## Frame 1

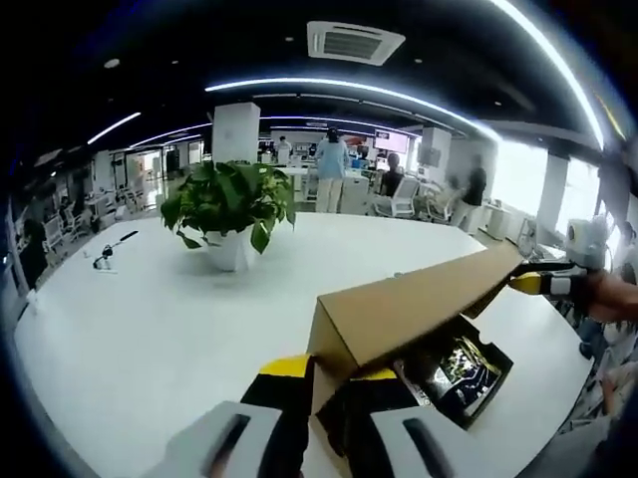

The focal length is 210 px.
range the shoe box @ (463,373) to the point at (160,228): 3.9 ft
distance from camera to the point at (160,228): 2.5 ft
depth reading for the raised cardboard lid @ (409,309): 0.3 ft
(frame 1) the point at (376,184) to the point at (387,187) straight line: 2.3 ft
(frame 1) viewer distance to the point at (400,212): 8.2 ft
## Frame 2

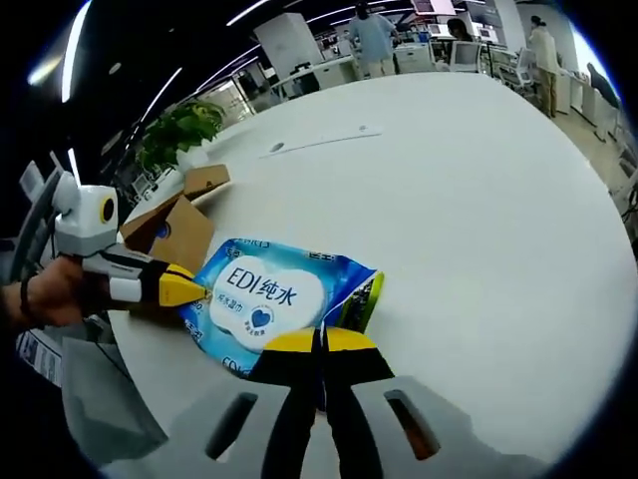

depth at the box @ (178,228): 0.8 ft
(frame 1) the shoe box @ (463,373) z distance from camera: 0.7 ft
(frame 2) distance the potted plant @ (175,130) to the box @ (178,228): 1.7 ft
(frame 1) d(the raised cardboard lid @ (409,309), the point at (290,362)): 0.2 ft
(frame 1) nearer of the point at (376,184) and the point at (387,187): the point at (387,187)
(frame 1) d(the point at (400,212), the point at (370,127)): 13.0 ft
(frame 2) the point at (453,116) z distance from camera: 1.0 ft
